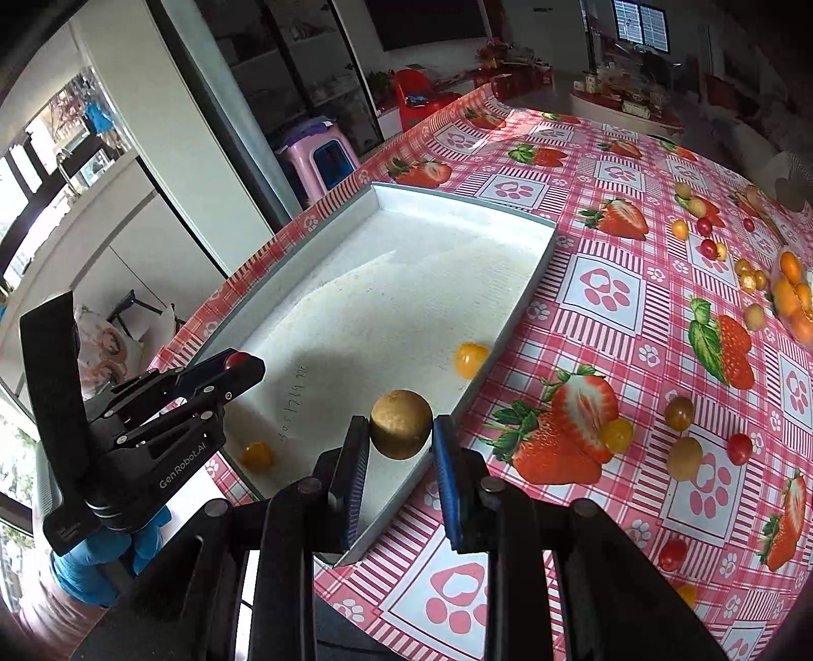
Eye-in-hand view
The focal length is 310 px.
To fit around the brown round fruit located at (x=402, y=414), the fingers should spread 2 cm.
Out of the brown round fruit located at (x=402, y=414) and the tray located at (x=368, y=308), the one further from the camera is the tray.
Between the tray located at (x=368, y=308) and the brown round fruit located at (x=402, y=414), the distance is 16 cm.
